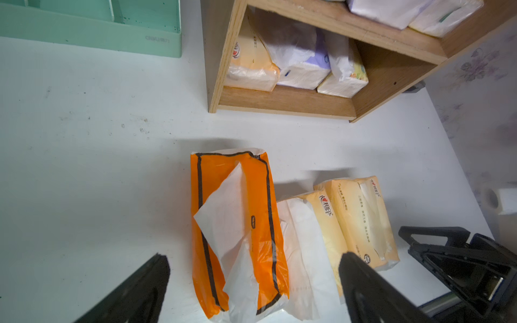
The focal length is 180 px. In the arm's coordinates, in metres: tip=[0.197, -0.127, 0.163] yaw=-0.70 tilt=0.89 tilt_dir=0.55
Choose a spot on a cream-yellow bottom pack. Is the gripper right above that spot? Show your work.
Cream-yellow bottom pack: at (354, 195)
Spot straight below the gripper: (224, 250)
Offset right in the image ≈ 0.196 m
Offset up in the image ≈ 0.062 m
Image right, in the arm's axes = (cos(yaw), sin(yaw)) = (cos(-0.70), sin(-0.70)) = (0.765, -0.644)
Image up, in the arm's axes = (-sin(yaw), cos(yaw)) = (0.644, 0.765)
Move = offset right × image right + offset up × image up = 0.196 × (0.765, -0.644) + 0.062 × (0.644, 0.765) = (0.190, -0.079) m
New position = tip + move = (0.197, -0.127) + (0.190, -0.079) = (0.387, -0.206) m
Distance to move = √(0.190² + (-0.079)²) = 0.206 m
Lined up (within 0.02 m)? 0.206 ≥ 0.02, so no
